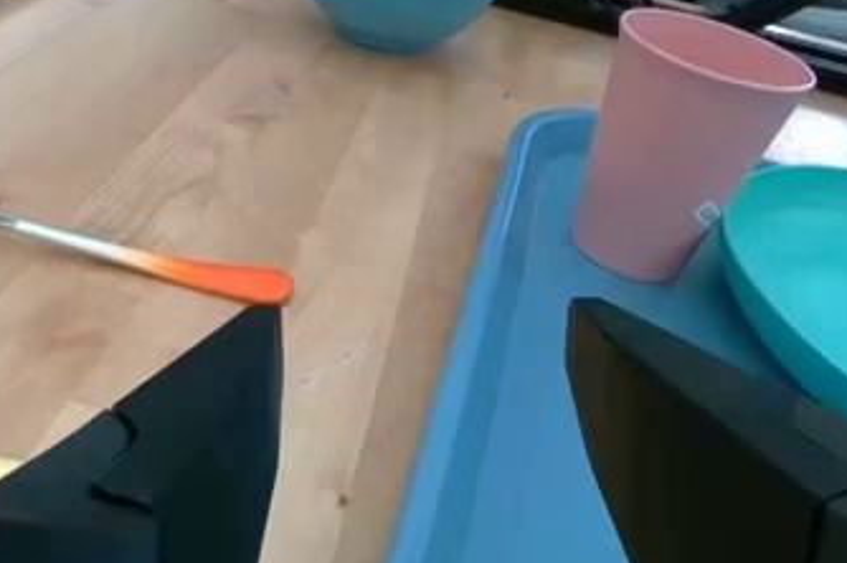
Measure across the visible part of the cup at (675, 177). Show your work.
Real span ≈ 12.5 cm
Endpoints: (642, 279), (726, 27)
Apparent span = √((726 - 642)² + (279 - 27)²) = 266 px
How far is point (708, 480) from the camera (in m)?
0.071
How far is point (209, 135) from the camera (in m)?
0.436
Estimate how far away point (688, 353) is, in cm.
8.5
